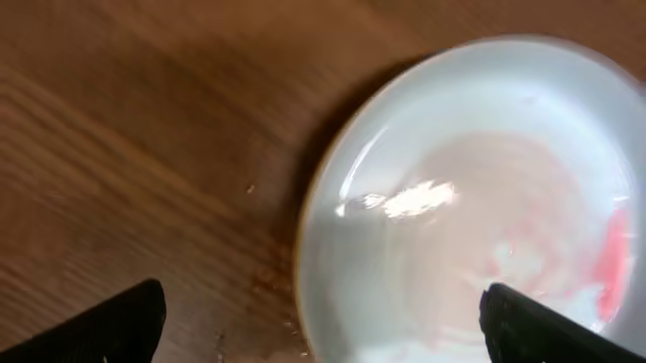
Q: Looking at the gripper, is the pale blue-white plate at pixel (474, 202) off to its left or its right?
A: From what I can see, right.
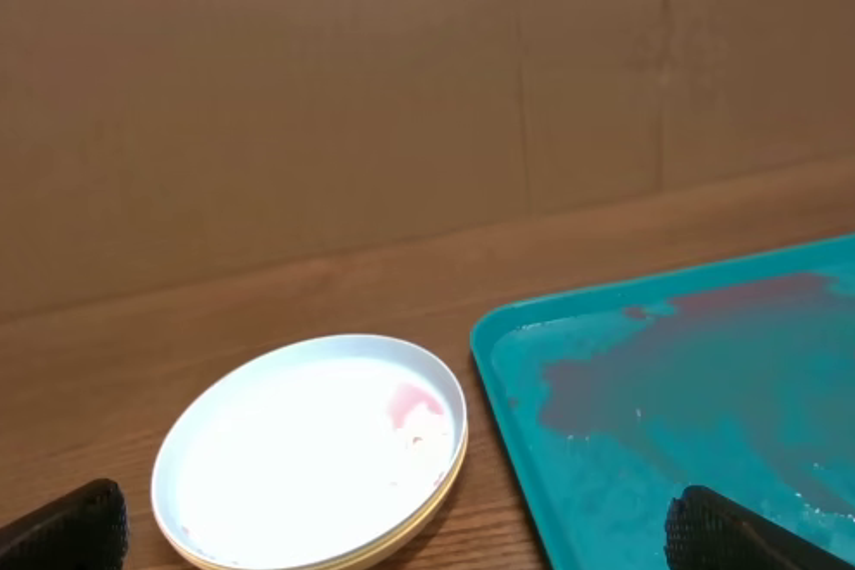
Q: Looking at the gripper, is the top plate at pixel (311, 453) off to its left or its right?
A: From what I can see, left.
